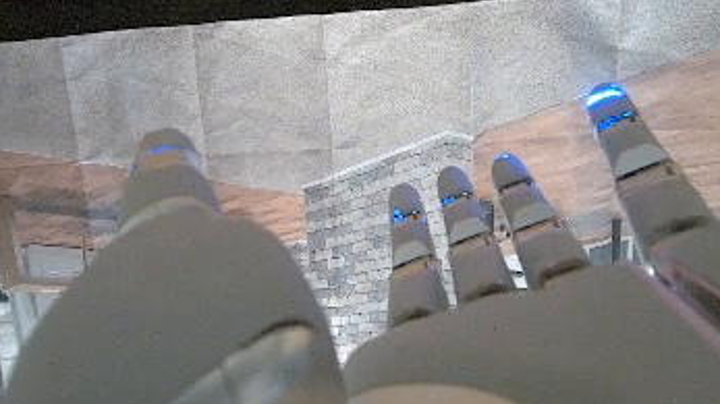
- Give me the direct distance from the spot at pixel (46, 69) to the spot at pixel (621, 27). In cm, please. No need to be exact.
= 92
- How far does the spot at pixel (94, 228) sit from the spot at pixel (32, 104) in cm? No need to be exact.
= 22
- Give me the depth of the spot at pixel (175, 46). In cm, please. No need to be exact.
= 74
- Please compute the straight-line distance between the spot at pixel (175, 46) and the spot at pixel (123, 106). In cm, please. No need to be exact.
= 13
